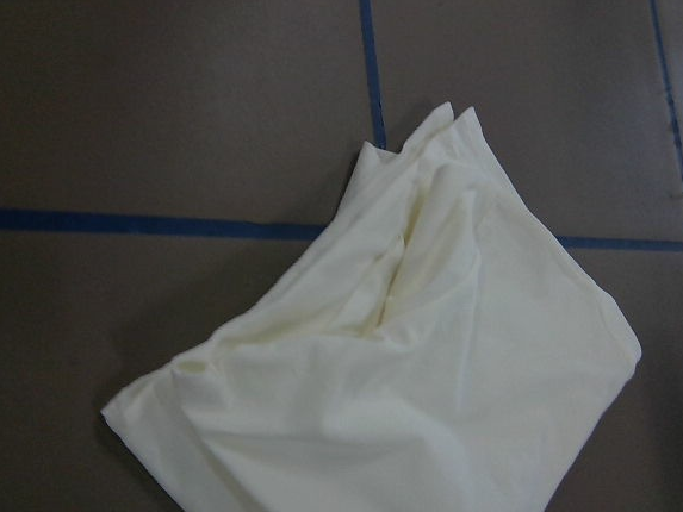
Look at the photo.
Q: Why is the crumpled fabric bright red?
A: The fabric isn't red; it is a pale cream or off-white colour.
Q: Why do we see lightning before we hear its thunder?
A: Light travels much faster than sound, so the flash reaches us first.
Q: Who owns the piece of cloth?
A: I can't tell from the photo who owns the cloth.
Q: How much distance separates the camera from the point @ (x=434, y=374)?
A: 13.9 inches
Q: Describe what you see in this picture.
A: A crumpled, cream-coloured piece of fabric lies on a brownish surface. Blue lines cross the surface and divide it into large sections. The cloth has several folds and runs off the bottom of the picture.
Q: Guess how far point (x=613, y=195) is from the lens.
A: 20.5 inches
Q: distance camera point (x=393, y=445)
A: 12.8 inches
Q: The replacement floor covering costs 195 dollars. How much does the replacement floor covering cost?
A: It costs 195 dollars.
